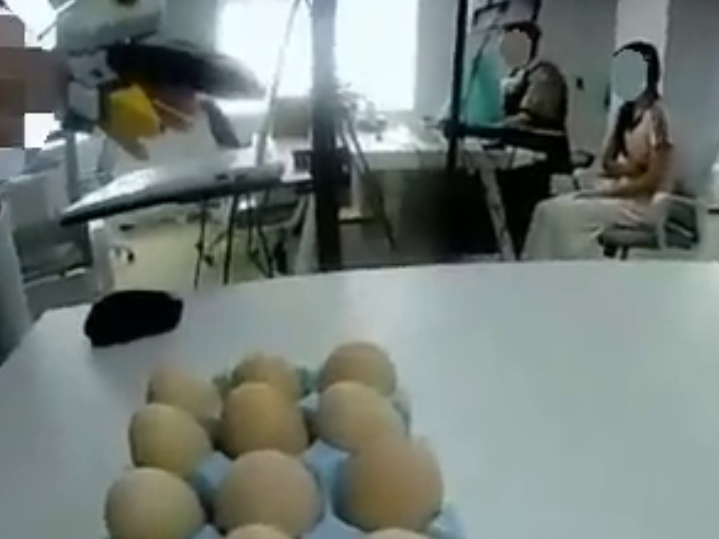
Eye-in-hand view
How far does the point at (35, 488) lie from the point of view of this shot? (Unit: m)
around 0.246 meters
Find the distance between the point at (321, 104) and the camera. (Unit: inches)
around 27.9 inches
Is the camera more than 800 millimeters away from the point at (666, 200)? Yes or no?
yes
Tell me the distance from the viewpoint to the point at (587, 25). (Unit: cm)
around 404.6 centimeters
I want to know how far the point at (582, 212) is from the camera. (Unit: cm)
around 190.7 centimeters
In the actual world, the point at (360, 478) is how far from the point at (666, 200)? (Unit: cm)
around 200.8 centimeters
